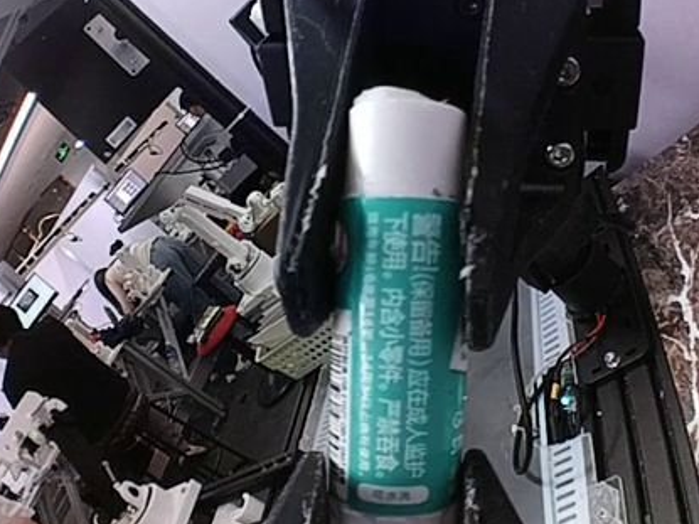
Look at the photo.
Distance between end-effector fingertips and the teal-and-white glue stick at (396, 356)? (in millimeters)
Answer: 27 mm
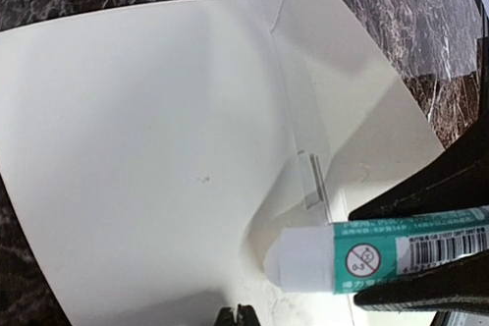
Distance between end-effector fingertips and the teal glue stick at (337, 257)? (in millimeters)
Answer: 35 mm
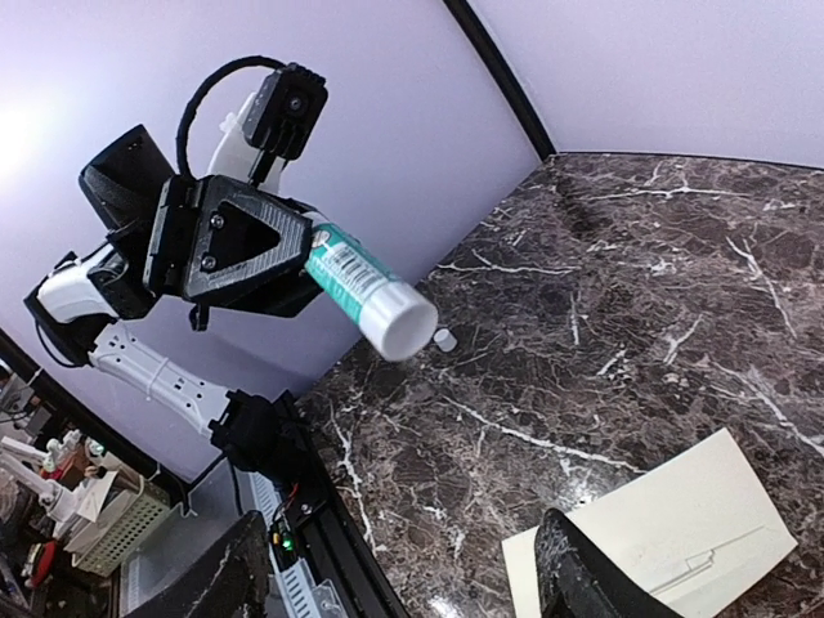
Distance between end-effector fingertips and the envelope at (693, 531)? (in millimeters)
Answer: 296 mm
